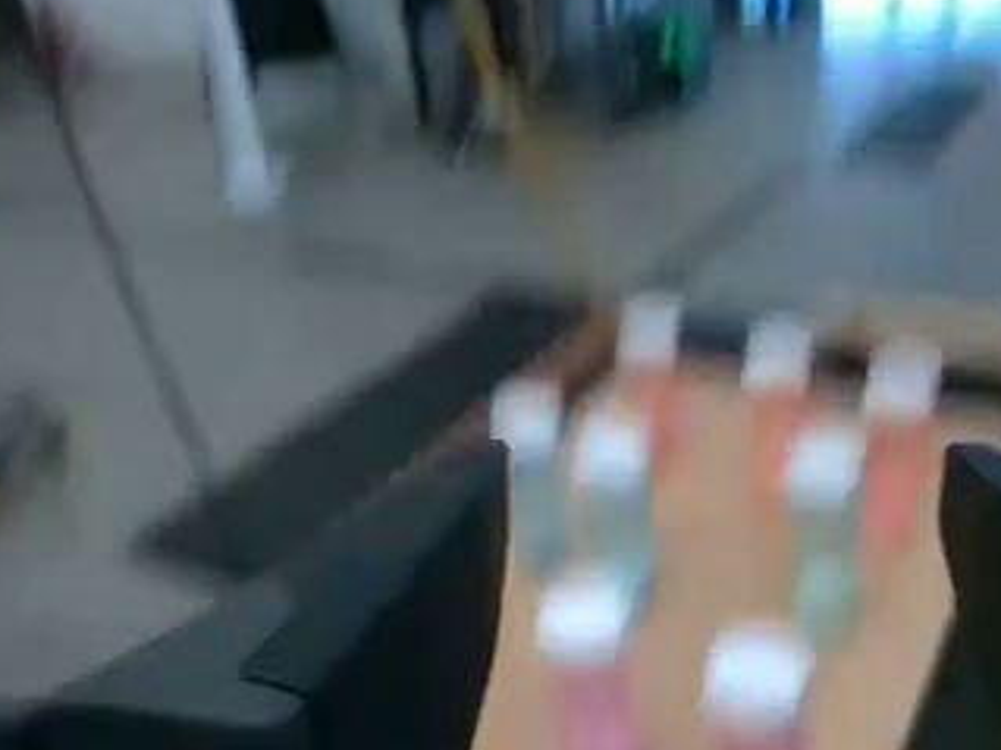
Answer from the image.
**Question:** Stretching a string straight from the camera to each, which of the white cap at x=757, y=660 or the pink bottle at x=905, y=378 needs more string?
**Answer:** the pink bottle

**Question:** If the gripper always grabs whichever remaining object is closest to the camera, would it grab the pink bottle at x=905, y=378 earlier than the white cap at x=757, y=660?
**Answer:** no

**Question:** For a loop over y counting up from 0 in top-left-origin pixel coordinates, which is reached first, the white cap at x=757, y=660 or the pink bottle at x=905, y=378?
**Answer:** the pink bottle

**Question:** If each half of the frame held a separate inventory, which half's inventory, right or left, would contain the white cap at x=757, y=660?
**Answer:** right

